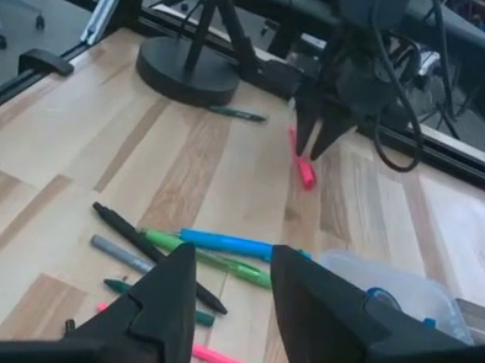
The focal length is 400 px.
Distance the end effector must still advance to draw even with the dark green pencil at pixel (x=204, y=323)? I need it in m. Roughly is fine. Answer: 0.15
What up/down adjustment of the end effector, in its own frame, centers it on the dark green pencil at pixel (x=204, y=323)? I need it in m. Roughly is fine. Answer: down by 0.14
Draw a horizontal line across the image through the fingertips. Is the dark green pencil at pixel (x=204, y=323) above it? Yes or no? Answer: No
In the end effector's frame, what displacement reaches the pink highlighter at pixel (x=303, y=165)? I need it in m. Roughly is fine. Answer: right by 0.13, then down by 0.10, then forward by 0.41
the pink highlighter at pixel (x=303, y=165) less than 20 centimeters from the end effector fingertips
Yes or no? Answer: No
